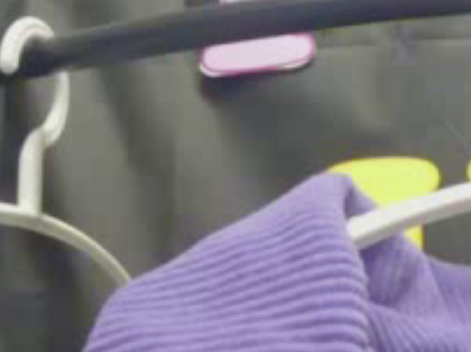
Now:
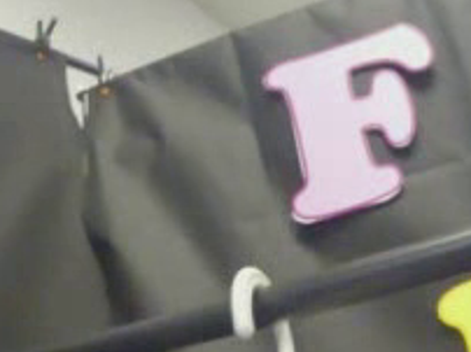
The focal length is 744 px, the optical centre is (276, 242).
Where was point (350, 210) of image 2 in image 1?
[257, 71]
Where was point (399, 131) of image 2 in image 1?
hidden
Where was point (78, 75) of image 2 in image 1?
out of view
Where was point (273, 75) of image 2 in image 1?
out of view
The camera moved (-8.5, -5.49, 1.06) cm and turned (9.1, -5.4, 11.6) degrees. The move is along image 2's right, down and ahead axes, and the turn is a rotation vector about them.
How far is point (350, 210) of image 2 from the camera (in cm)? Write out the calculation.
In image 1: (257, 71)
Lens distortion: too large to triangulate
Depth by eye ≈ 112.1 cm
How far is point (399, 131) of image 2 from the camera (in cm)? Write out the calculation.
In image 1: hidden, so can't triangulate
Depth by eye ≈ 113.2 cm
